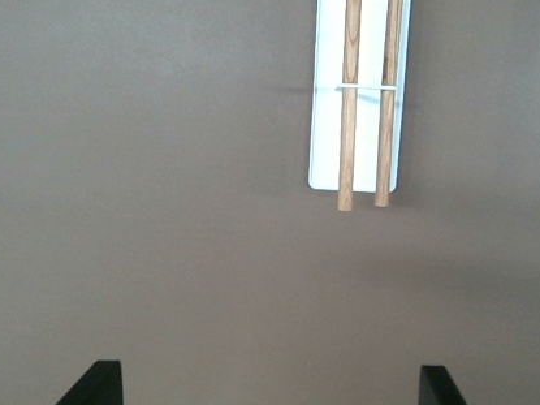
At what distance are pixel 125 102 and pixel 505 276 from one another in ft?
1.705

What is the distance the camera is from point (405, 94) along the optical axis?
591mm

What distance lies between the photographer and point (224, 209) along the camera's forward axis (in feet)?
2.100

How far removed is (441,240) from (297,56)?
0.286 metres

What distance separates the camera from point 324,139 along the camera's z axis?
1.980ft

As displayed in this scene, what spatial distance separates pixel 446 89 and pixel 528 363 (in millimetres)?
369

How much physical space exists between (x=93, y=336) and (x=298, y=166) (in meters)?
0.360

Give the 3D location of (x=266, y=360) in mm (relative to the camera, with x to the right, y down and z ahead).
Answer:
(-4, 209, 669)

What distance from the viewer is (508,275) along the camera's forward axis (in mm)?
614

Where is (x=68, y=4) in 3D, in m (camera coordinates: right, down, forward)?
(-0.240, -0.237, 0.617)

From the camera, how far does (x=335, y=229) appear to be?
2.064ft

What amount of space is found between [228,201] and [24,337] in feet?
1.122

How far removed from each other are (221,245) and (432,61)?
341 millimetres

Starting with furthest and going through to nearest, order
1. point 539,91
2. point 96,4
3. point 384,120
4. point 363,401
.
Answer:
point 363,401 > point 96,4 > point 539,91 > point 384,120

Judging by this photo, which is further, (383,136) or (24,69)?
(24,69)

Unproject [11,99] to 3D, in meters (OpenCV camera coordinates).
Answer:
(-0.320, -0.128, 0.645)

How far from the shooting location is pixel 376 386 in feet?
2.159

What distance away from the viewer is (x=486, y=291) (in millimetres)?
620

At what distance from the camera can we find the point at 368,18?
57.6 centimetres

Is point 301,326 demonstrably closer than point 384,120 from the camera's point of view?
No

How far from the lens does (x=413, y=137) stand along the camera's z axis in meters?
0.599

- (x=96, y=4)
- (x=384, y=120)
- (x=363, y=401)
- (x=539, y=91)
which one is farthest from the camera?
(x=363, y=401)

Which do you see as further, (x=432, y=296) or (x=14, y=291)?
(x=14, y=291)
